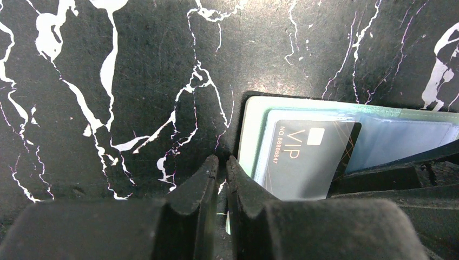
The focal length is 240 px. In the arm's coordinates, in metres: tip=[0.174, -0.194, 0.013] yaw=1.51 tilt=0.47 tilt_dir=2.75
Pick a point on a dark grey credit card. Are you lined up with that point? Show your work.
Dark grey credit card: pixel (313, 143)
Going straight down, the gripper lands at: (221, 159)
Gap right in the image ≈ 0.054 m
Gap up in the image ≈ 0.013 m
Image right, in the arm's axes = (cos(yaw), sin(yaw)) = (cos(1.51), sin(1.51)) = (0.061, 0.998)
Image up, in the arm's axes = (-sin(yaw), cos(yaw)) = (-0.998, 0.061)
Move = gap right × image right + gap up × image up = 0.054 × (0.061, 0.998) + 0.013 × (-0.998, 0.061) = (-0.010, 0.055) m
Target = tip + move = (0.174, -0.194) + (-0.010, 0.055) = (0.164, -0.139) m
Length of the move = √((-0.010)² + 0.055²) = 0.056 m
Lined up (within 0.02 m)? 0.056 ≥ 0.02, so no
